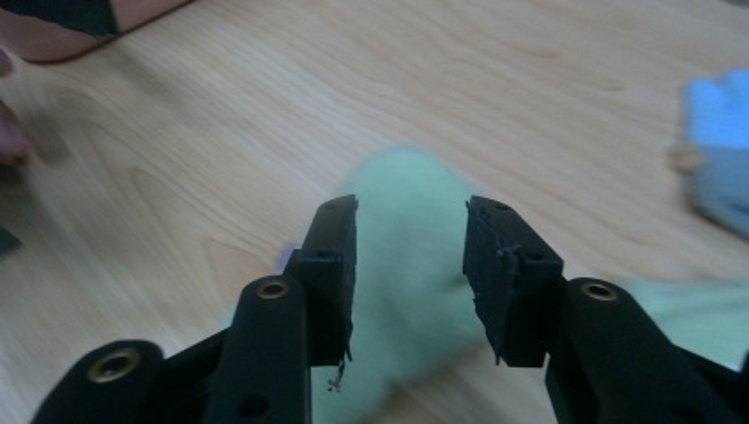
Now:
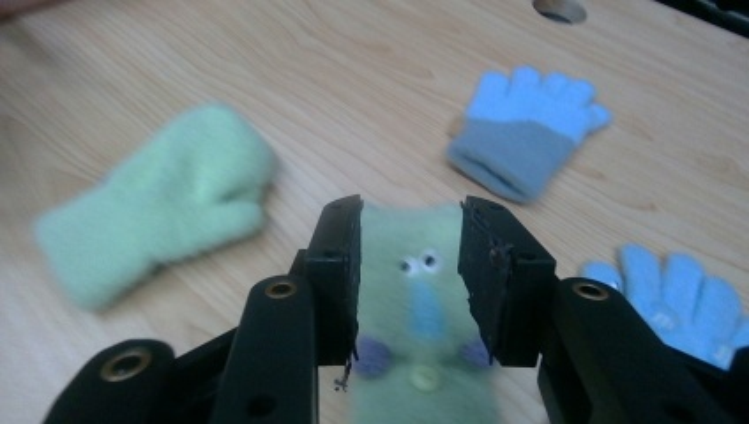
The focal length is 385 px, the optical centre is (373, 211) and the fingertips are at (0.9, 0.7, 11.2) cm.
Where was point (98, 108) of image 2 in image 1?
[237, 152]
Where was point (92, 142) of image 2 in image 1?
[243, 198]
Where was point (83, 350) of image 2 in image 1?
out of view
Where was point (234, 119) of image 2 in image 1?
[436, 166]
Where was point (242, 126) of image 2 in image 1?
[447, 173]
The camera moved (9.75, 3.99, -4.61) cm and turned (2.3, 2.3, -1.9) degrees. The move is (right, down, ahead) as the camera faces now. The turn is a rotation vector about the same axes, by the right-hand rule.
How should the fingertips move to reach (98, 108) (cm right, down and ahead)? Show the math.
Match in image 1: (237, 152)
Lens distortion: small
Without the rotation = (237, 152) rotated by (-2.3, -2.3, 1.9) degrees = (222, 162)
Shift in x = 222 - 98 = 124 px
Pixels from centre = 222 - 373 = -151 px
Depth = (focal length * move right - pixels from centre * move ahead) / shift = (385 * 9.75 - (-151) * (-4.61)) / 124 = (3753.75 - 696.11) / 124 = 3057.64 / 124 = 24.7 cm
Right of the camera: about -17.9 cm
Down from the camera: about -6.6 cm
Offset = (right, down, depth) - fingertips = (-17.9, -6.6, 24.7) - (0.9, 0.7, 11.2) = (-18.8, -7.3, 13.5) cm
Is that point where the fingertips would close? no
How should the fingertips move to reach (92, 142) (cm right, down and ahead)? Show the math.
Match in image 1: (243, 198)
Lens distortion: small
Without the rotation = (243, 198) rotated by (-2.3, -2.3, 1.9) degrees = (226, 209)
Shift in x = 226 - 92 = 134 px
Pixels from centre = 226 - 373 = -147 px
Depth = (focal length * move right - pixels from centre * move ahead) / shift = (385 * 9.75 - (-147) * (-4.61)) / 134 = (3753.75 - 677.67) / 134 = 3076.08 / 134 = 23.0 cm
Right of the camera: about -17.0 cm
Down from the camera: about -4.2 cm
Offset = (right, down, depth) - fingertips = (-17.0, -4.2, 23.0) - (0.9, 0.7, 11.2) = (-17.9, -4.9, 11.8) cm
Is that point where the fingertips would close? no
